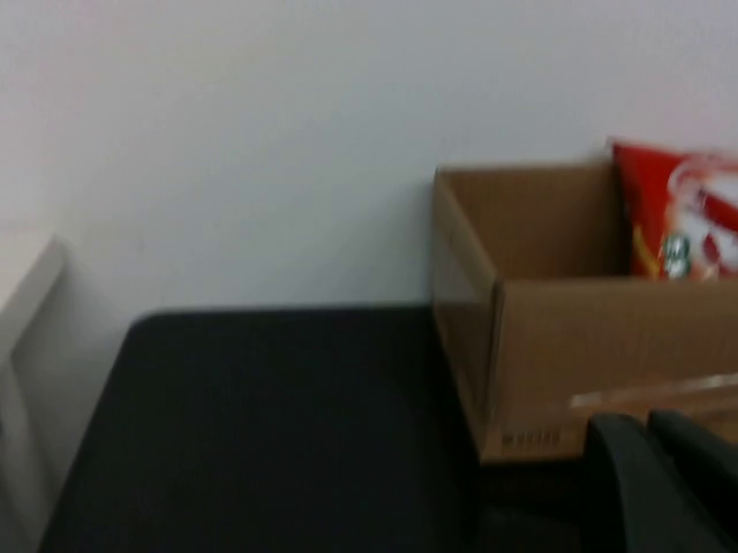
How far away does pixel column 253, row 95 sit from the point where this was shot? 55.6 centimeters
Depth reading at pixel column 378, row 40? 54.2 centimeters
how far between pixel column 378, row 40 and pixel column 49, row 287 33.9 centimeters
Depth of pixel column 102, row 509 from the viewer? 44.1 centimeters
I'd like to know the distance between pixel column 226, row 442 and pixel column 385, row 414. 11.8 centimeters
